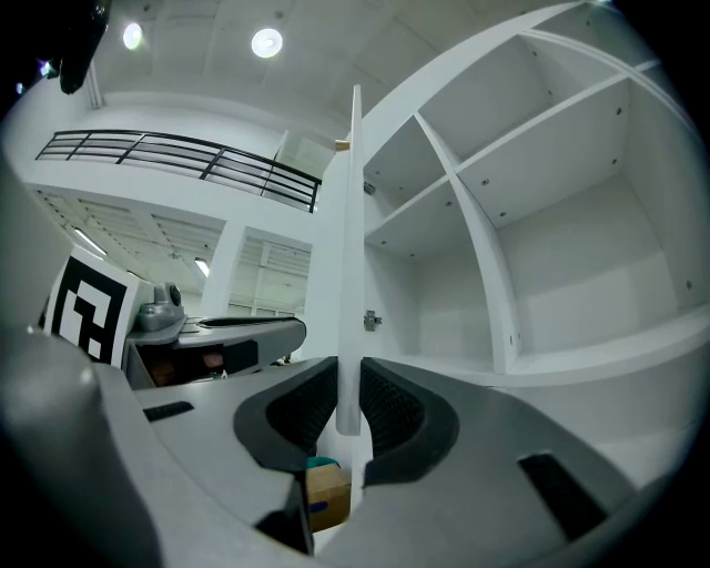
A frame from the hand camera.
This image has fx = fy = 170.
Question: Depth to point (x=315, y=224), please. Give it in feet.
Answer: 6.6

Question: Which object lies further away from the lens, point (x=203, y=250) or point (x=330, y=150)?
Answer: point (x=330, y=150)

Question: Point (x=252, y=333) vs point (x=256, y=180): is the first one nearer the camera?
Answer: Yes.

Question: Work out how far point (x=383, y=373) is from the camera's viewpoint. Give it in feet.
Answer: 0.3

